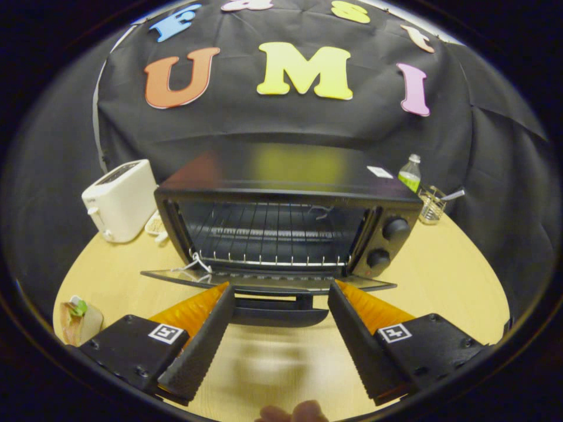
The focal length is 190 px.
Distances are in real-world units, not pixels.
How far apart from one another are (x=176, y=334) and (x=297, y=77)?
764 mm

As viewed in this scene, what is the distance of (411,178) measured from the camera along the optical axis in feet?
1.290

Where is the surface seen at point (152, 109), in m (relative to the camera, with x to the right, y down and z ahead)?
(-0.503, -0.456, 0.494)

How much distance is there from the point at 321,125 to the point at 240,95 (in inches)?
12.44

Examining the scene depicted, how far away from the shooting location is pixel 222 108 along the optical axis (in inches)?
21.47

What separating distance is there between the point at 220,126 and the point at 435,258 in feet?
2.640

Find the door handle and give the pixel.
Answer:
[278, 313]

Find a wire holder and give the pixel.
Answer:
[432, 204]

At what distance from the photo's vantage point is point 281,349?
20.3 centimetres

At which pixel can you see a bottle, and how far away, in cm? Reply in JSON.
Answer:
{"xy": [410, 172], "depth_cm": 39.3}

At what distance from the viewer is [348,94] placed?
53.5cm

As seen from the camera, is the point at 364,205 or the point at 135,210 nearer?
the point at 364,205

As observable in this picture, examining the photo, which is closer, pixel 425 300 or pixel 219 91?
pixel 425 300

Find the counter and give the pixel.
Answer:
(448,275)

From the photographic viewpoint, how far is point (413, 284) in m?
0.288

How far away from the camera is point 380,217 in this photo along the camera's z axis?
8.28 inches

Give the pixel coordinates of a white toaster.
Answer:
[119, 200]

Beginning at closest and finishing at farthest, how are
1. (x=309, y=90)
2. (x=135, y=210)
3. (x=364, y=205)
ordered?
(x=364, y=205), (x=135, y=210), (x=309, y=90)

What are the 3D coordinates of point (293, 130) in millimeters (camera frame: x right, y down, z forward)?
(41, -325, 608)

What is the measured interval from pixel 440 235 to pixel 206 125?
0.882 meters

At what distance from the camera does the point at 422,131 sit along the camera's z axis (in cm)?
59.2

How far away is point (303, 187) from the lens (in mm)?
208

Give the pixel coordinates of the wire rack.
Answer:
[267,237]
